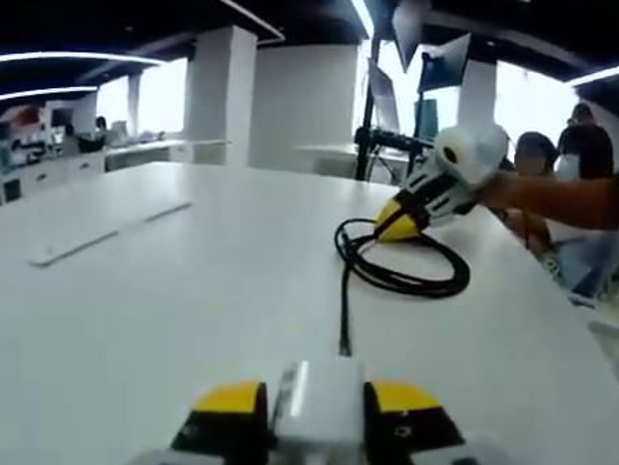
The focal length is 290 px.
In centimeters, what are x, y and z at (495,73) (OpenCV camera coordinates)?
(321.9, -282.8, 373.1)

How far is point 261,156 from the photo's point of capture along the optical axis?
536.6cm

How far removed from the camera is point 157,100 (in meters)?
4.90

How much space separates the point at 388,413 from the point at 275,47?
5.89 m

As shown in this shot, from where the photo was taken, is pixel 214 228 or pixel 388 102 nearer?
pixel 214 228

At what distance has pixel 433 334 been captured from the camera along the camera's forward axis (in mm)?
191

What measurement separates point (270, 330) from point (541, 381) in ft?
0.66

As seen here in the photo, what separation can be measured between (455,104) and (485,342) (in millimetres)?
5192

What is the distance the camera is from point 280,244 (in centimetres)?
33.5

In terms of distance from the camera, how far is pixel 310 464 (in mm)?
73

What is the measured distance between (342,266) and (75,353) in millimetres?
252

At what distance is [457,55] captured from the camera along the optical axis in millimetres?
1257

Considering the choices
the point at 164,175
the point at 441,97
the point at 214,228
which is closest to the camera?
the point at 214,228

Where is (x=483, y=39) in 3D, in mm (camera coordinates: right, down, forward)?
(2701, -3092, 3189)

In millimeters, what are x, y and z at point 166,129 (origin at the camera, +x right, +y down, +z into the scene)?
(-2828, -2081, 4999)

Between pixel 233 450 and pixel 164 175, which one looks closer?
pixel 233 450

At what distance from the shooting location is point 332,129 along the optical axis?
15.787 ft

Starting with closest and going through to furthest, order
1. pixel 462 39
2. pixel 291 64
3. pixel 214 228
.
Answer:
pixel 214 228
pixel 462 39
pixel 291 64

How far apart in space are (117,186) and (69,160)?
1.84 m

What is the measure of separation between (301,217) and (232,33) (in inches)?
178.94

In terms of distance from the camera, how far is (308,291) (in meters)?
0.24

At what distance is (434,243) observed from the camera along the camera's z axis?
35.9 centimetres
